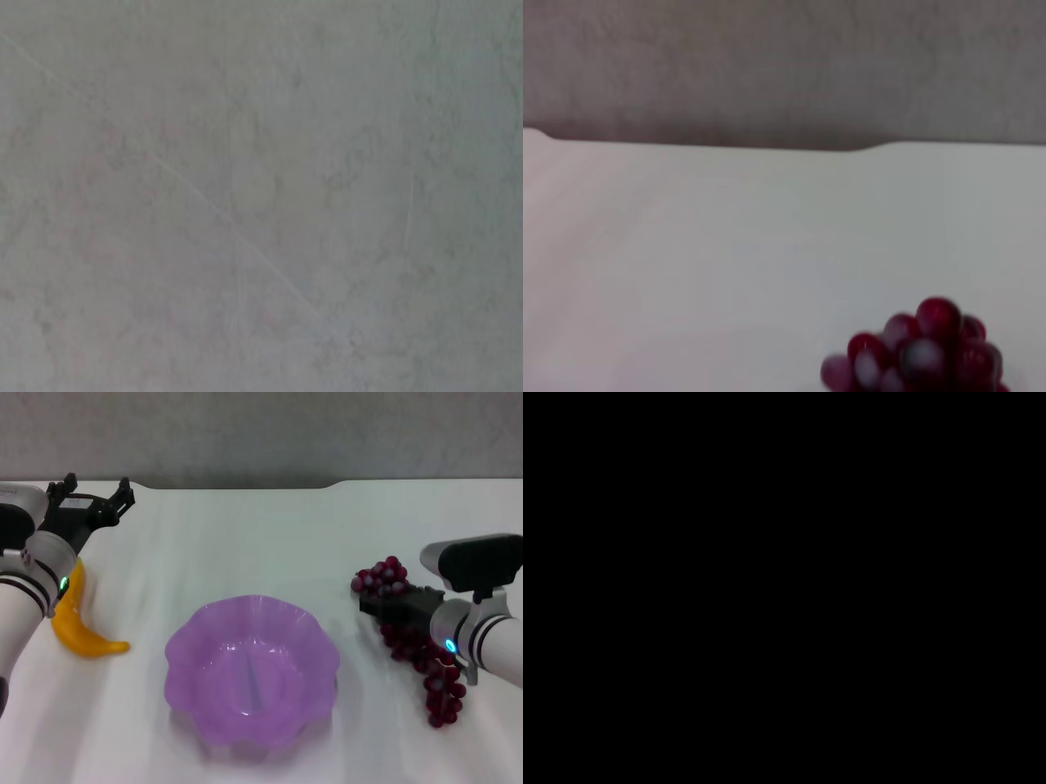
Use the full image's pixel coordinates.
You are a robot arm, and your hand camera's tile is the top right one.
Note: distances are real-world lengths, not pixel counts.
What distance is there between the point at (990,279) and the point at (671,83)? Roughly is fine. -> About 34 cm
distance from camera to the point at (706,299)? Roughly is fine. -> About 32 cm
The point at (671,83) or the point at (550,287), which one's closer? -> The point at (550,287)
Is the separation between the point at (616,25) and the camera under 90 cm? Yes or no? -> Yes
